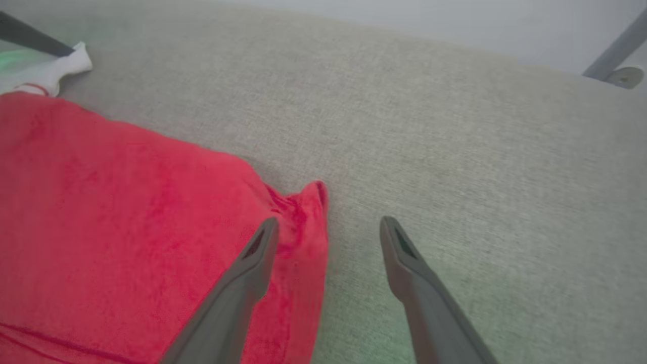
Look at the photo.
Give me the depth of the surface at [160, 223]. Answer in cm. 14.7cm
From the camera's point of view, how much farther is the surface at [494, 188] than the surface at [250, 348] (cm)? 4.0cm
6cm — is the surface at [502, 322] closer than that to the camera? no
